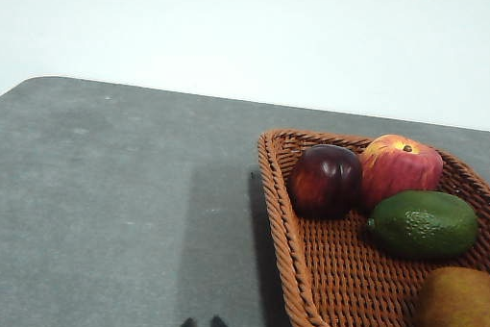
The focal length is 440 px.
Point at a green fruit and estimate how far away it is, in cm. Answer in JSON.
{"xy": [415, 224], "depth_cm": 32.9}
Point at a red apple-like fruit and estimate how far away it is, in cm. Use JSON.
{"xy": [399, 164], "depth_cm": 36.6}
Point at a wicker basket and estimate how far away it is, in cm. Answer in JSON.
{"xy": [349, 292], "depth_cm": 31.3}
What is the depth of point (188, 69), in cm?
68.8
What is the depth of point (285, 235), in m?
0.276
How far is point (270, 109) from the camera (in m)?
0.695
